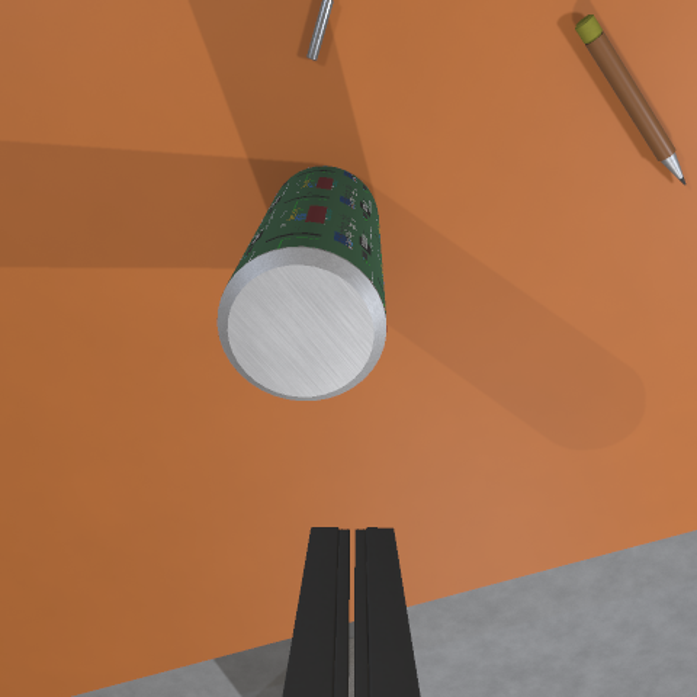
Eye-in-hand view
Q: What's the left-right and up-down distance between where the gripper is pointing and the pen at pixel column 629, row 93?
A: 12.2cm to the right, then 6.1cm up
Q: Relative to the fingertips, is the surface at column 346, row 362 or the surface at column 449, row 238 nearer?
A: The surface at column 346, row 362
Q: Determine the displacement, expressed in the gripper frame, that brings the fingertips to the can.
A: 1.3cm to the left, then 1.7cm up, then 8.9cm forward
